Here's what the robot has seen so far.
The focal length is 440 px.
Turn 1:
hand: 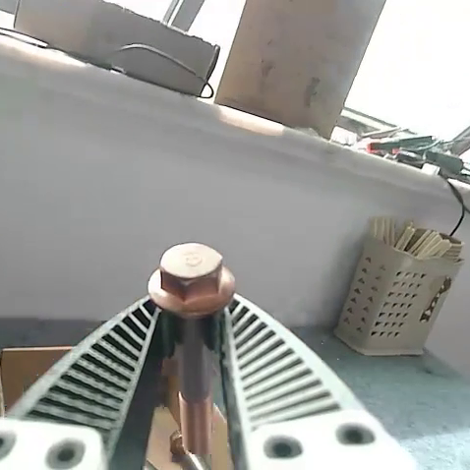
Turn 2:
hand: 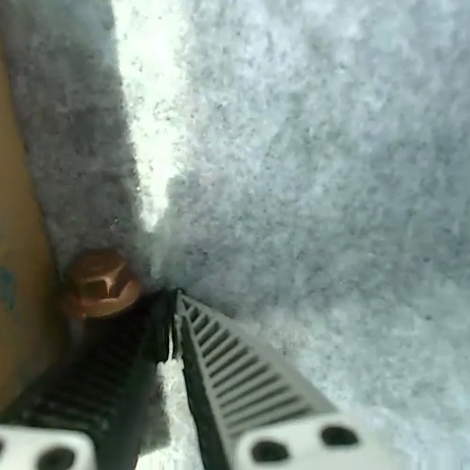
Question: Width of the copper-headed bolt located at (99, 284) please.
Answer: 0.018 meters

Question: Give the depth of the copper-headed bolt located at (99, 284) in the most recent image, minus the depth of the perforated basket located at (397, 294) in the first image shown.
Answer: -0.512 meters

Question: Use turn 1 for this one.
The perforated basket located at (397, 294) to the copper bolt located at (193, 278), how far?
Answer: 0.577 meters

